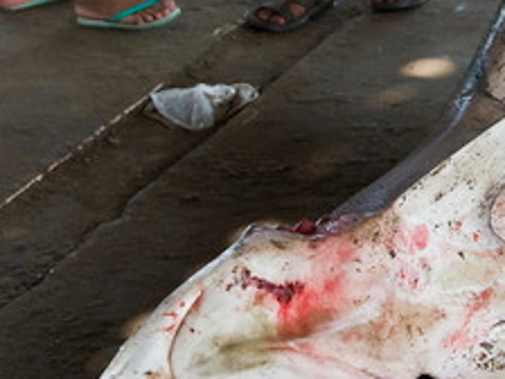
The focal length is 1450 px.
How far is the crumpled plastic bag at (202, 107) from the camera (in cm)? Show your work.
Opposite edges: (146, 110), (258, 95)
Real span ≈ 31.0 cm
Span in the image = √((258 − 146)² + (110 − 95)²) = 113 px
Distance from the camera = focal length × real span ÷ span in the image = 1450 × 31.0 ÷ 113 = 397.8 cm
